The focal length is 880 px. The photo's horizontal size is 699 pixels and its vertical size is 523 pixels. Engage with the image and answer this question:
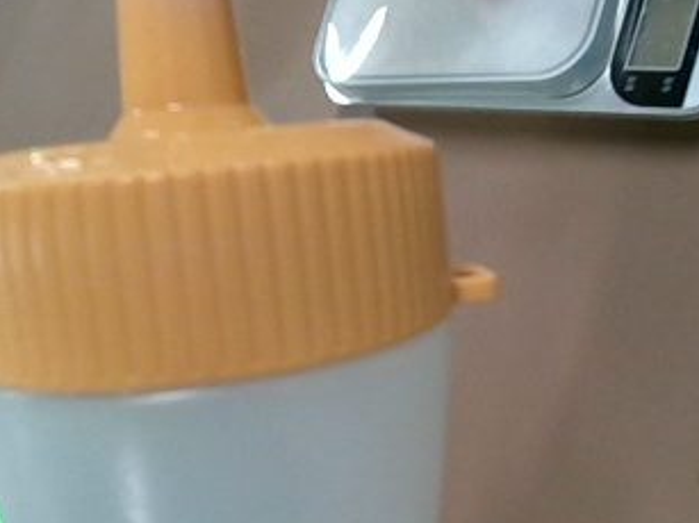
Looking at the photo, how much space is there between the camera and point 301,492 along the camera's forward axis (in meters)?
0.088

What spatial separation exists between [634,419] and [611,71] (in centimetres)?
13.3

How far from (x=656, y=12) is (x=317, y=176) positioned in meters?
0.294

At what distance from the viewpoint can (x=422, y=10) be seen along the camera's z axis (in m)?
0.392

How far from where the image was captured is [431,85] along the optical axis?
38.2 cm

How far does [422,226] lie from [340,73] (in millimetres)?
335

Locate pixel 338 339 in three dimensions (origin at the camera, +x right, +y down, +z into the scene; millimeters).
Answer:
(-1, 8, 85)

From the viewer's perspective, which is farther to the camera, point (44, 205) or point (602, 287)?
point (602, 287)

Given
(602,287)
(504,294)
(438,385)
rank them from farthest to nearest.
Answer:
(504,294), (602,287), (438,385)

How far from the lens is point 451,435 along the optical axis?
36.0cm

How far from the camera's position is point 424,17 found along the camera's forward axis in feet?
1.279

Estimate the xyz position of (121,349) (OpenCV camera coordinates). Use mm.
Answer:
(-21, 8, 80)

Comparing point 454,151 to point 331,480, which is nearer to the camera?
point 331,480

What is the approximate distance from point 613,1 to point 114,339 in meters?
0.308

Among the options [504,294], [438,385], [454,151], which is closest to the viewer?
[438,385]

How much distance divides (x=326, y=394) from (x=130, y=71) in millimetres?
39

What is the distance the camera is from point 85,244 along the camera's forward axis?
0.079 meters

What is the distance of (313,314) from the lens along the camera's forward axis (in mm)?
83

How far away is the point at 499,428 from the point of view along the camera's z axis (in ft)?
1.138

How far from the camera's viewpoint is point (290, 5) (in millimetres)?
514

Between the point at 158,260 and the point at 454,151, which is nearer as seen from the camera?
the point at 158,260

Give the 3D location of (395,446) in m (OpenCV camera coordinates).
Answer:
(0.005, 0.020, 0.095)
